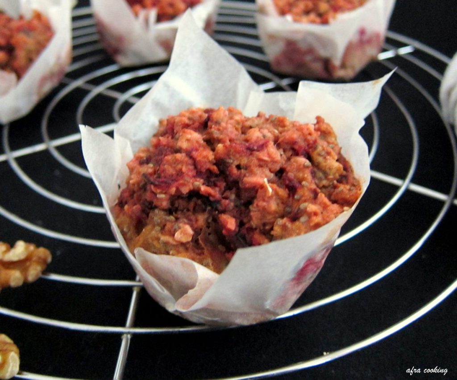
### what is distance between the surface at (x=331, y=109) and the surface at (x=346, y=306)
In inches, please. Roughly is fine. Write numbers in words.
Two inches.

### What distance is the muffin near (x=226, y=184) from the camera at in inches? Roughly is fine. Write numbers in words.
Seven inches.

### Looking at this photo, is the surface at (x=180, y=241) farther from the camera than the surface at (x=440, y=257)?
No.

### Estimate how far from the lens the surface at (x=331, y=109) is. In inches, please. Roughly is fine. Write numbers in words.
Eight inches.

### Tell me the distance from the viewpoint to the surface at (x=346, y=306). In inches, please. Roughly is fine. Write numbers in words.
Eight inches.

